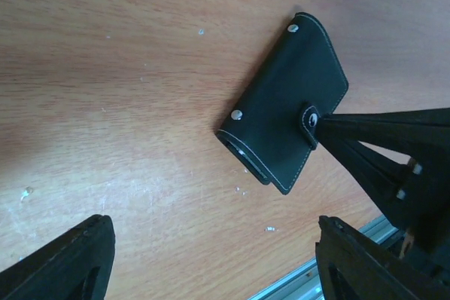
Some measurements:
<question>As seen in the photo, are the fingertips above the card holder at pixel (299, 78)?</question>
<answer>No.</answer>
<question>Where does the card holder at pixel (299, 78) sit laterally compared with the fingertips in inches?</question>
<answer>2.2 in right.</answer>
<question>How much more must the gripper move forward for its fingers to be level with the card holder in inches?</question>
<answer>Close to 4.8 in.</answer>
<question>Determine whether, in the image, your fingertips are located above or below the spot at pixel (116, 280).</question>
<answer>The fingertips appear above the spot at pixel (116, 280) in the image.</answer>
